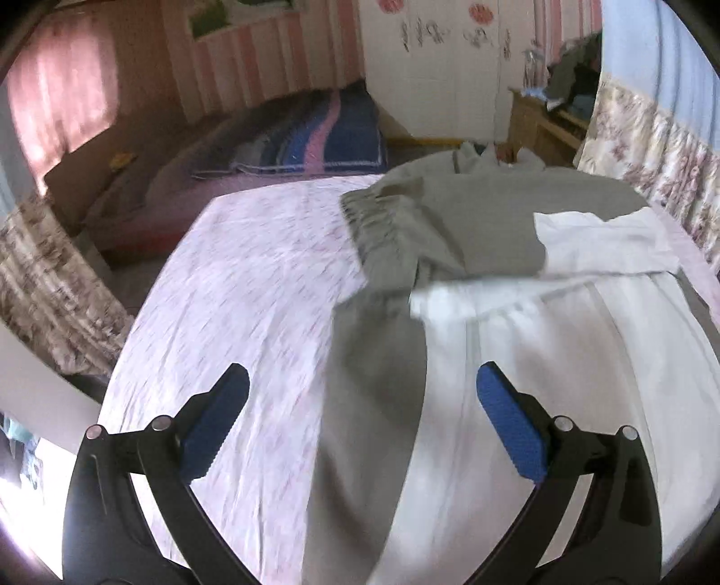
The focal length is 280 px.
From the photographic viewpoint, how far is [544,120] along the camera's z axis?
1.182 meters

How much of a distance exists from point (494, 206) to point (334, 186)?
0.238 m

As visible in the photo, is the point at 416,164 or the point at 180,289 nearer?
the point at 180,289

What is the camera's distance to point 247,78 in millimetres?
2160

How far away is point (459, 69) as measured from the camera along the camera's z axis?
5.584ft

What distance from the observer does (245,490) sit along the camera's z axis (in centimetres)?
14.0

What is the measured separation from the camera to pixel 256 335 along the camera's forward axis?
0.227m

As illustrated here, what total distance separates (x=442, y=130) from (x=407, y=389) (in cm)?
262.0

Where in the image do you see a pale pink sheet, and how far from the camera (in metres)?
(234, 288), 0.267 metres

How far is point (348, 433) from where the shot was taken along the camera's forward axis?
15.2cm

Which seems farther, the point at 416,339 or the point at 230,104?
the point at 230,104

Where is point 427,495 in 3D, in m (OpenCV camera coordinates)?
(0.036, 0.113, 0.118)

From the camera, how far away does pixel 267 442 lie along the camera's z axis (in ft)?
0.540

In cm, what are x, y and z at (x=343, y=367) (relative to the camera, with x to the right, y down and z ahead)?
(-1.1, 5.3, 18.2)

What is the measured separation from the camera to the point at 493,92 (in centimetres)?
181.4

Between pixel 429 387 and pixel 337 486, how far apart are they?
8.4 centimetres

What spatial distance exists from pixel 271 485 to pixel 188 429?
123 mm

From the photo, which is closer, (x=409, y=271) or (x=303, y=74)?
(x=409, y=271)
